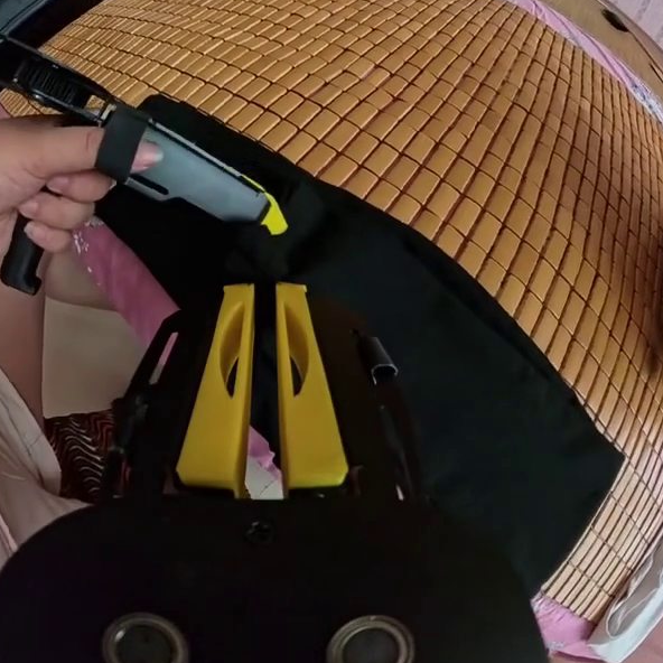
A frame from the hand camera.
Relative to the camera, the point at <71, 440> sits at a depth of 28 cm.
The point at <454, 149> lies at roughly 29 cm from the camera.
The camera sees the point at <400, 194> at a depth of 28 cm.
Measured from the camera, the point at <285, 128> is 28 cm away.
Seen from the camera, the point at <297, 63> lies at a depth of 30 cm.
